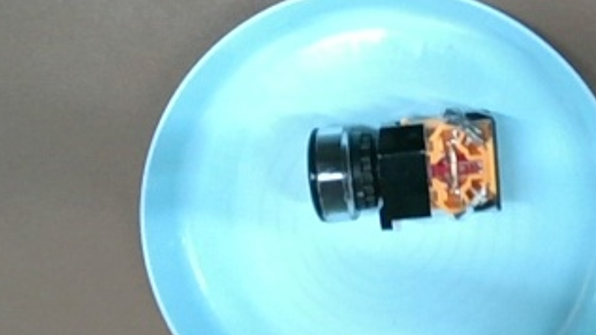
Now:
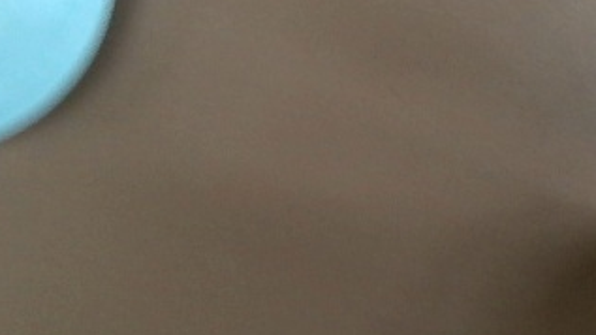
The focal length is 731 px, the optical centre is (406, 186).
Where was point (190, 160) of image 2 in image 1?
out of view
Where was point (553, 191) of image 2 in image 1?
out of view
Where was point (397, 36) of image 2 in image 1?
out of view
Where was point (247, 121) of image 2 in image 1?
out of view
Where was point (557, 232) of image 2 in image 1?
out of view
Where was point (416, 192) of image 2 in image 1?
out of view
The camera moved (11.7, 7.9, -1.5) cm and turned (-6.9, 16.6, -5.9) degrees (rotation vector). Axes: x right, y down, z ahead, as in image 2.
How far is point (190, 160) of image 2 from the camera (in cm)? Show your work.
In image 1: out of view, so can't triangulate
Depth by eye ~ 34.1 cm
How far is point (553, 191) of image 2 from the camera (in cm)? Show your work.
In image 1: out of view, so can't triangulate
Depth by eye ~ 37.6 cm
